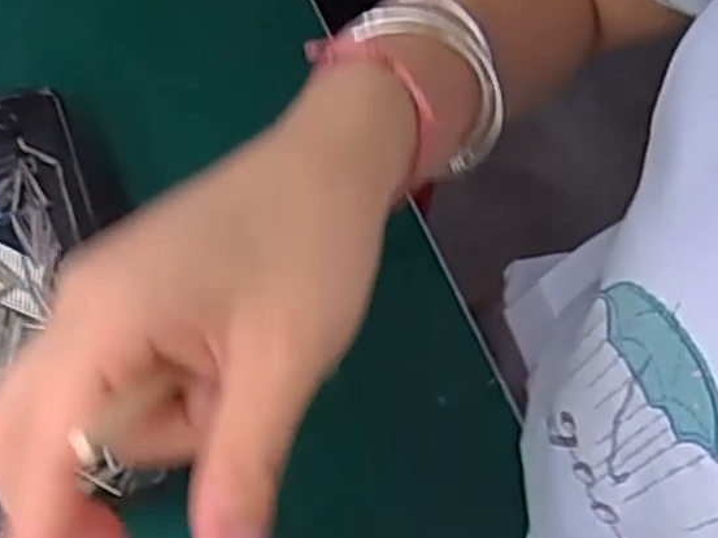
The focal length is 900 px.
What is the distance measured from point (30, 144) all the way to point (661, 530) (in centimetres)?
28.5

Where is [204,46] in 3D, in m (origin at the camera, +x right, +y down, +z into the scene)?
(-0.114, -0.165, 0.650)

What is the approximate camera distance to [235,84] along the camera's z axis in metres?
0.682

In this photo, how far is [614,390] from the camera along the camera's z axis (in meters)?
0.256

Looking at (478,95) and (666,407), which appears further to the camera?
(478,95)

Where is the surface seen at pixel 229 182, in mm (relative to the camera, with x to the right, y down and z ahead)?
(-33, -22, 222)

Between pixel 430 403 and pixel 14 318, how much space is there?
169 millimetres

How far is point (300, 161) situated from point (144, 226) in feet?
0.142

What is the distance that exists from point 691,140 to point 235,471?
155mm

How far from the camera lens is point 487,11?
0.355 metres

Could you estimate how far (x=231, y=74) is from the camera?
2.210ft

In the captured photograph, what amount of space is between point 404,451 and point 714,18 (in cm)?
18.4

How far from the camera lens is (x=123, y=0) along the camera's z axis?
1.992 ft

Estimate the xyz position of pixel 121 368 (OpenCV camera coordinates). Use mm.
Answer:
(-52, 22, 193)

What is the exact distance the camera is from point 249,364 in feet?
0.663

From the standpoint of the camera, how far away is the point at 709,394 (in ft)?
0.752

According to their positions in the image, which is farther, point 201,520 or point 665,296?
point 665,296

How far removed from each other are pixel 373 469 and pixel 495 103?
5.66 inches

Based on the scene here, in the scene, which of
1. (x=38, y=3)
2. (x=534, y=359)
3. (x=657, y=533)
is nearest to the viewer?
(x=657, y=533)

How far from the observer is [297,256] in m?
0.206

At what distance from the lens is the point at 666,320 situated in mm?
238

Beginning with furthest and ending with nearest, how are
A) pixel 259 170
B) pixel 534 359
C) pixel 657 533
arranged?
pixel 534 359
pixel 657 533
pixel 259 170

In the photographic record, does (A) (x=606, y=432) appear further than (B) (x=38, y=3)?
No
